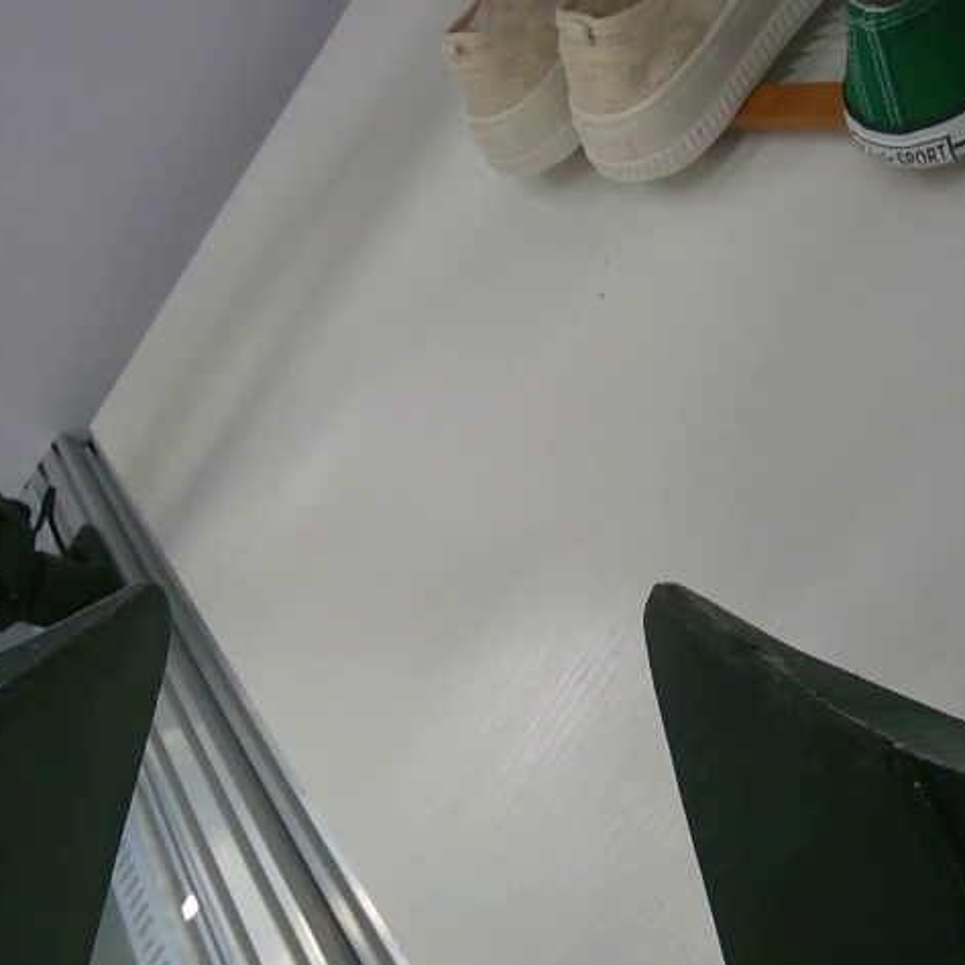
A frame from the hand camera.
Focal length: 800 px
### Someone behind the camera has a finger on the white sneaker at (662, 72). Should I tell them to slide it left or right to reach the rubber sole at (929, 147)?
right

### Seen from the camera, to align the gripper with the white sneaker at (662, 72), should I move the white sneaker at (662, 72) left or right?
left

